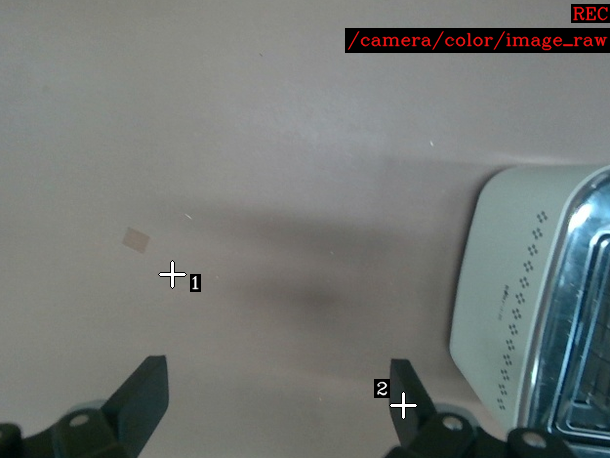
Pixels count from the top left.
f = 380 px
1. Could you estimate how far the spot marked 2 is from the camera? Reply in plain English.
The spot marked 2 sits about 12.6 cm away.
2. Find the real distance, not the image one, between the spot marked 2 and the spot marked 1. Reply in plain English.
It's about 38.6 cm.
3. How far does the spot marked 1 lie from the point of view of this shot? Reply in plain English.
The depth is 45.9 cm.
